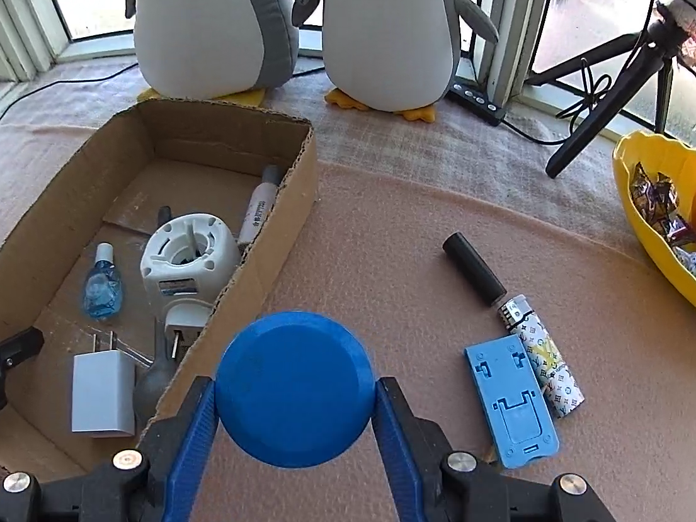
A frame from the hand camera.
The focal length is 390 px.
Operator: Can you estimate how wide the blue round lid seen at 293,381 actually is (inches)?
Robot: Around 1.9 in
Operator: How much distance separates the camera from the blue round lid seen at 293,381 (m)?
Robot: Around 0.113 m
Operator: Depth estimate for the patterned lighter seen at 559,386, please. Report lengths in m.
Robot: Around 0.187 m
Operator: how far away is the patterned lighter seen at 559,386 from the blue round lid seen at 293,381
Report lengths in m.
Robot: Around 0.178 m
